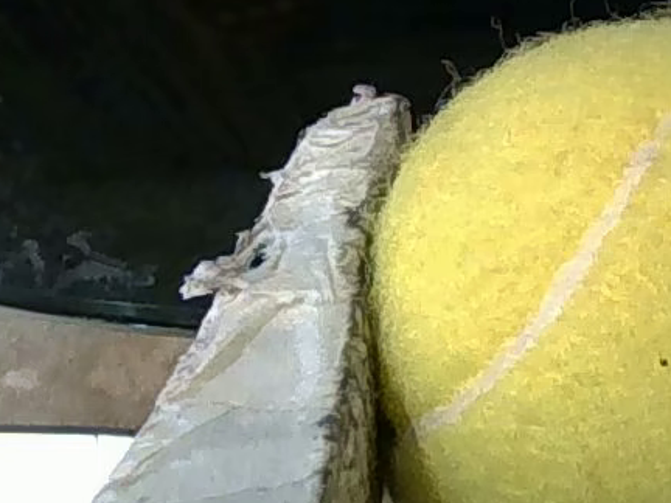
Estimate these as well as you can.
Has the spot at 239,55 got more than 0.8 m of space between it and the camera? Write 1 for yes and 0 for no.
0
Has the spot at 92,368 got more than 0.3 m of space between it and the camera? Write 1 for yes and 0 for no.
1
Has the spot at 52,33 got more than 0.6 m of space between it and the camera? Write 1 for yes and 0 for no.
0
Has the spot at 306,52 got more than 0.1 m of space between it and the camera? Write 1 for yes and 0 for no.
1
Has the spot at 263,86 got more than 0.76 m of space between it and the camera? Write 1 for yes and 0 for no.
0
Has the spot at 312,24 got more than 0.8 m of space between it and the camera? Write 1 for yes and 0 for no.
0
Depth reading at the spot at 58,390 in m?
Roughly 0.817 m
